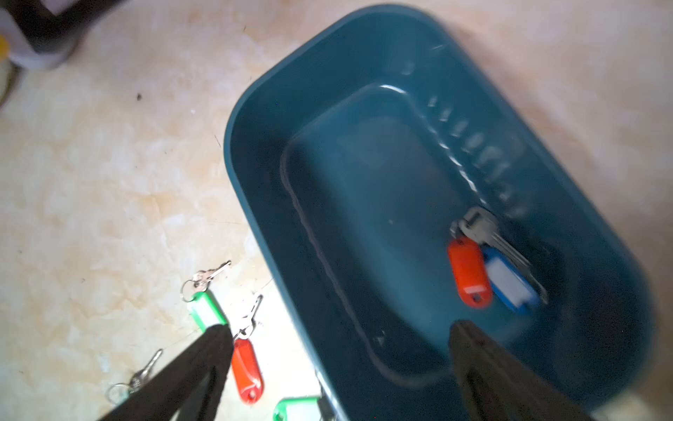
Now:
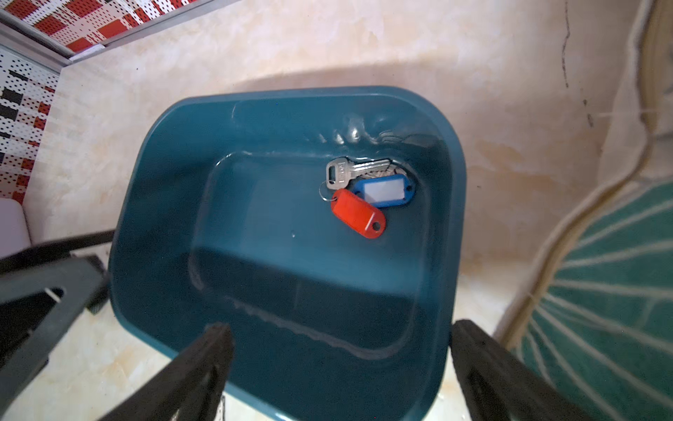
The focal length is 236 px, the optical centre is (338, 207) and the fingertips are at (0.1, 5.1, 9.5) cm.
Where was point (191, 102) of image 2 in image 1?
[411, 15]
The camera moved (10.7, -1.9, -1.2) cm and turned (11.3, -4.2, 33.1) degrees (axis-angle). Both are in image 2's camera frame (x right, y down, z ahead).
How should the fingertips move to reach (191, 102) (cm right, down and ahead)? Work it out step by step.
In image 1: (411, 15)
Lens distortion: small
With the camera's turn undone = (411, 15) rotated by (-11.3, 4.2, -33.1) degrees = (327, 68)
Disparity in x = 327 - 191 = 136 px
Pixels from centre = 327 - 338 = -11 px
Depth = (focal length * move right - pixels from centre * move ahead) / disparity = (236 * 10.7 - (-11) * (-1.2)) / 136 = (2525.2 - 13.2) / 136 = 2512 / 136 = 18.5 cm
Right of the camera ~ -11.6 cm
Down from the camera ~ -7.6 cm
From the fingertips = (right, down, depth) - fingertips = (-11.6, -7.6, 18.5) - (0.1, 5.1, 9.5) = (-11.7, -12.7, 9.0) cm
Between the fingers? no
